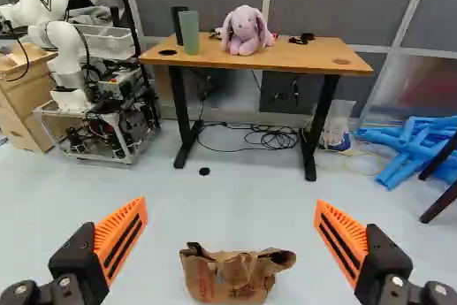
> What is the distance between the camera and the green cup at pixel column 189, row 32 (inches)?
37.8
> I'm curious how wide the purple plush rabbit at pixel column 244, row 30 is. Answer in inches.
9.5
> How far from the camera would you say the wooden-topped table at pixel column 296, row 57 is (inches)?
40.2
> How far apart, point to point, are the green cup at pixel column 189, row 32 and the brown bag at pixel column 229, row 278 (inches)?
40.8
